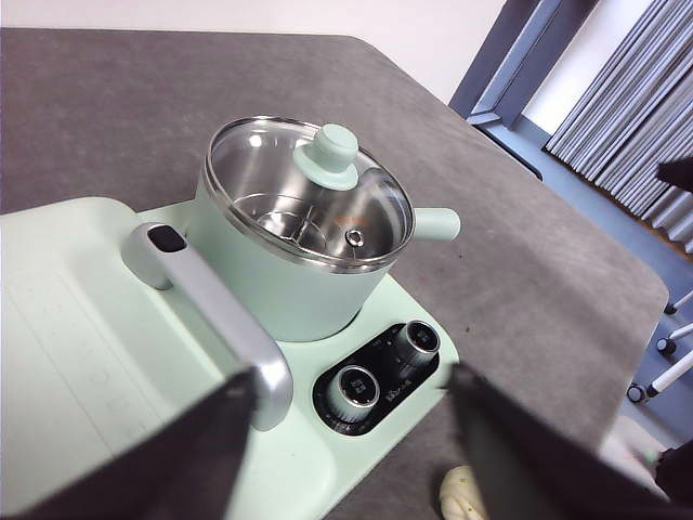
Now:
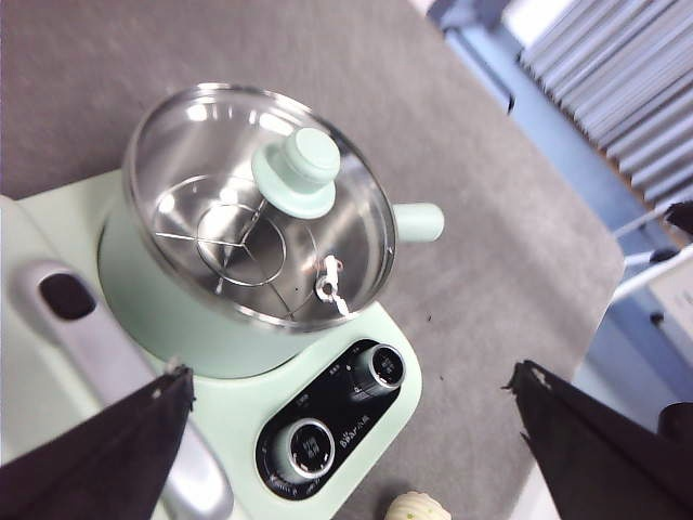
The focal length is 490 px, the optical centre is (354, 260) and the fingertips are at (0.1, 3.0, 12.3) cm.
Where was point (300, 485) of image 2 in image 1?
[352, 424]
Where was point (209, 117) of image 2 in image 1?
[262, 144]
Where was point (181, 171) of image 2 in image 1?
[245, 189]
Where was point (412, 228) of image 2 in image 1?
[430, 226]
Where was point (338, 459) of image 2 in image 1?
[384, 409]
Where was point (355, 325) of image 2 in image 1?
[391, 309]
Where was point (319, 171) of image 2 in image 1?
[342, 149]
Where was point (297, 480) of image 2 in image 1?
[349, 418]
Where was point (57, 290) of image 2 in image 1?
[160, 235]
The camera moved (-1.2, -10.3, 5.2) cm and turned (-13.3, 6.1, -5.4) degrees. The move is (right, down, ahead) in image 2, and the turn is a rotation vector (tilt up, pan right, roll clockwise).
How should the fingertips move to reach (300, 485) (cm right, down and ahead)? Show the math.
Match in image 1: (352, 424)
Lens distortion: small
Corrected for the turn = (352, 424) rotated by (13.3, -6.1, 5.4) degrees = (291, 302)
Parallax in y = 302 - 485 = -183 px
Pixels from centre = 302 - 260 = 42 px
Depth = (focal length * move down - pixels from centre * move ahead) / parallax = (490 * (-10.3) - 42 * 5.2) / (-183) = (-5047 - 218.4) / (-183) = -5265.4 / (-183) = 28.8 cm
Right of the camera = (x - centre x) * depth / focal length = (300 - 354) * 28.8 / 490 = -3.2 cm
Down from the camera = (y - centre y) * depth / focal length = (485 - 260) * 28.8 / 490 = 13.2 cm
Offset = (right, down, depth) - fingertips = (-3.2, 13.2, 28.8) - (0.1, 3.0, 12.3) = (-3.3, 10.2, 16.5) cm
Between the fingers? no
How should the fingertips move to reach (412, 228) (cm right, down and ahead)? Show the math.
Match in image 1: (430, 226)
Lens distortion: small
Corrected for the turn = (430, 226) rotated by (13.3, -6.1, 5.4) degrees = (388, 114)
Parallax in y = 114 - 228 = -114 px
Pixels from centre = 114 - 260 = -146 px
Depth = (focal length * move down - pixels from centre * move ahead) / parallax = (490 * (-10.3) - (-146) * 5.2) / (-114) = (-5047 - (-759.2)) / (-114) = -4287.8 / (-114) = 37.6 cm
Right of the camera = (x - centre x) * depth / focal length = (412 - 354) * 37.6 / 490 = 4.5 cm
Down from the camera = (y - centre y) * depth / focal length = (228 - 260) * 37.6 / 490 = -2.5 cm
Offset = (right, down, depth) - fingertips = (4.5, -2.5, 37.6) - (0.1, 3.0, 12.3) = (4.4, -5.5, 25.3) cm
Between the fingers? no
